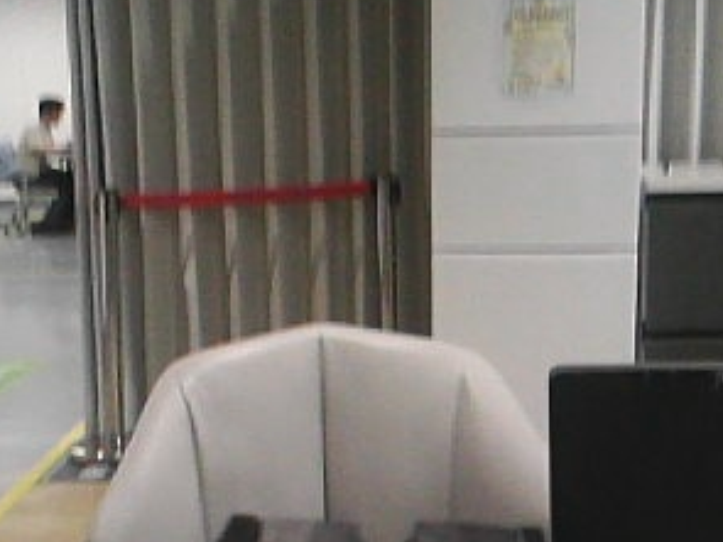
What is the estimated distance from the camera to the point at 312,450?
1255 millimetres

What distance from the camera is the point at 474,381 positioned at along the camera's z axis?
1.25m

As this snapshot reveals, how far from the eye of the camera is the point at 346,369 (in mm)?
1273

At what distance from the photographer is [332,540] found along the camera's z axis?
112 mm

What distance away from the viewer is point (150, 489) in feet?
3.81

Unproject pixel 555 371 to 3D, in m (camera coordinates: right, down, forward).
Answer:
(0.141, 0.073, 0.871)

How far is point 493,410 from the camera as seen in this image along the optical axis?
4.015 feet

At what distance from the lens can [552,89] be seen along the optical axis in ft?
11.13

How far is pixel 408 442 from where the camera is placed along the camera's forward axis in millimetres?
1235

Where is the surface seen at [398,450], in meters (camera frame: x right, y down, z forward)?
(0.038, 0.185, 1.236)

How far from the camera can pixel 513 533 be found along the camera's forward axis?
0.11m
